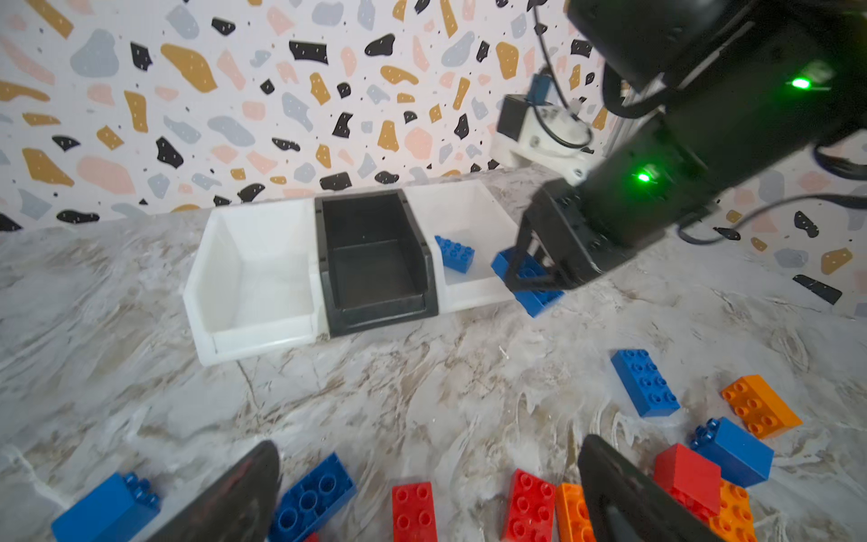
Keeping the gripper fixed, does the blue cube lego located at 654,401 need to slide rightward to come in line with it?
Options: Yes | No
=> No
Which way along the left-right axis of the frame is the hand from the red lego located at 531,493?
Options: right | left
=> left
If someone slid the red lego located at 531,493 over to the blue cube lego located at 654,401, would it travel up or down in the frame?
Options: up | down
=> up
